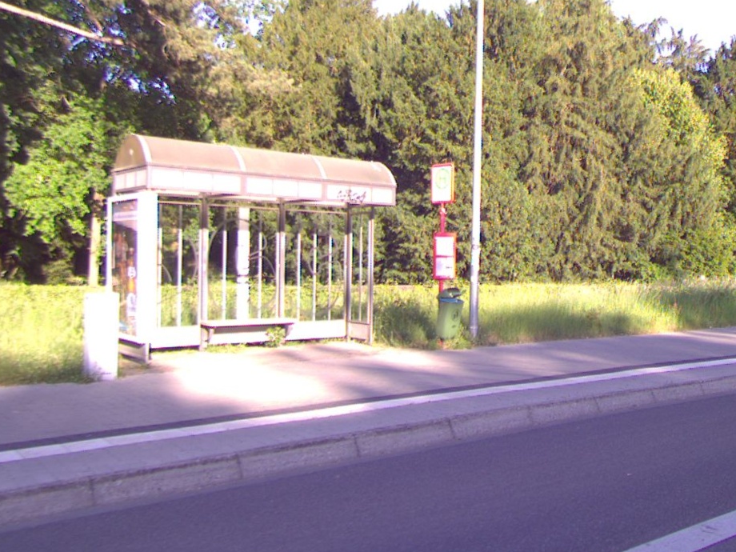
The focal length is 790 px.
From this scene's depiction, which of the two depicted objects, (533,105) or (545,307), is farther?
(533,105)

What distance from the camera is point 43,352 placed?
1014cm

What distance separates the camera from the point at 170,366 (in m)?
10.7

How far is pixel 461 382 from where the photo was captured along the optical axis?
8.98 meters

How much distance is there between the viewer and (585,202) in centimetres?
4102

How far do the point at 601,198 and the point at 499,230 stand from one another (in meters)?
6.48

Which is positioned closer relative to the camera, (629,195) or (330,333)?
(330,333)

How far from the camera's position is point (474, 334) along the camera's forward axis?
13.3m

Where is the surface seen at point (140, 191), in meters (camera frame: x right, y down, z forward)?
(-3.19, -1.17, 11.83)

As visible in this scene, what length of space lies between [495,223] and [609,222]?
28.8ft

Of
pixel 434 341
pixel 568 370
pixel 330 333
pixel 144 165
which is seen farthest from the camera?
pixel 330 333

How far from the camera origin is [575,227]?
132ft

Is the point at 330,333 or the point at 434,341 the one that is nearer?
the point at 434,341

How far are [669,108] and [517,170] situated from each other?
11800 mm

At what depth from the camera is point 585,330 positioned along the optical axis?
14.9 meters

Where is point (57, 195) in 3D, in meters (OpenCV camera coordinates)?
(-12.55, -3.19, 34.47)

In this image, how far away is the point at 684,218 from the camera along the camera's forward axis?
4107 centimetres

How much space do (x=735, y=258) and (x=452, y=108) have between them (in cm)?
1867

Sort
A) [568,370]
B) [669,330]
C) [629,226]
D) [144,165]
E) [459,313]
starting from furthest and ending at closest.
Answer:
[629,226], [669,330], [459,313], [144,165], [568,370]

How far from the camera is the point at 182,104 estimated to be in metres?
32.6

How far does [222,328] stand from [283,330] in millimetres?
935

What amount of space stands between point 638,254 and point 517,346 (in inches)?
1175

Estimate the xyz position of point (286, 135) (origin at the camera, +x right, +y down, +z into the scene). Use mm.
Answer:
(-4280, -7368, 44194)
